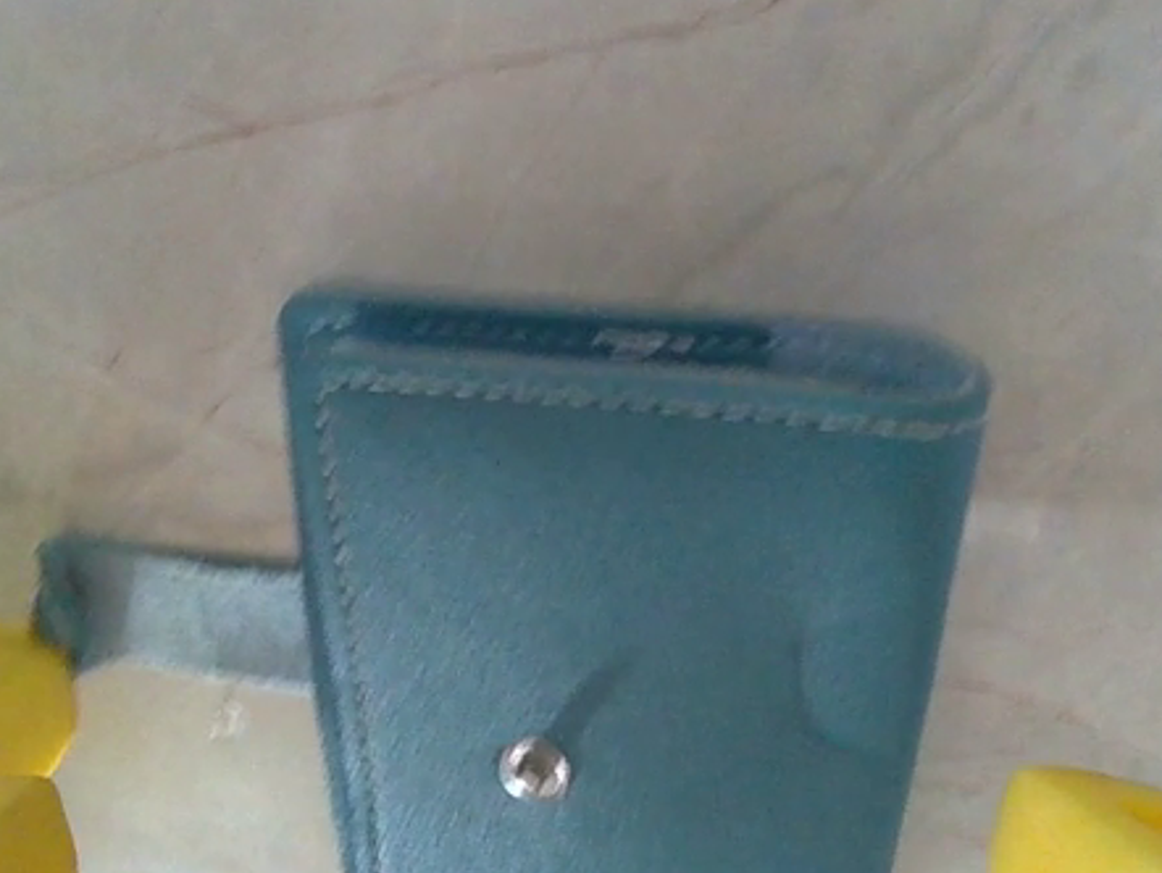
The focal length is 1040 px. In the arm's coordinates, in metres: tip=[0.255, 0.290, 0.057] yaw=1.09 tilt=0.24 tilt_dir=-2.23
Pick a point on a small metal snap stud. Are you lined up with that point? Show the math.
Small metal snap stud: at (532, 769)
Spot straight below the gripper: (578, 662)
Gap right in the picture: about -0.006 m
Gap up in the picture: about -0.017 m
Picture right, in the arm's axes = (cos(yaw), sin(yaw)) = (cos(1.09), sin(1.09)) = (0.462, 0.887)
Picture up, in the arm's axes = (-sin(yaw), cos(yaw)) = (-0.887, 0.462)
Move = gap right * picture right + gap up * picture up = -0.006 * (0.462, 0.887) + (-0.017) * (-0.887, 0.462) = (0.012, -0.013) m
New position = tip + move = (0.255, 0.290) + (0.012, -0.013) = (0.267, 0.277) m
Distance to move = sqrt(0.012^2 + (-0.013)^2) = 0.018 m
Lined up (within 0.02 m)? 0.018 < 0.02, so yes
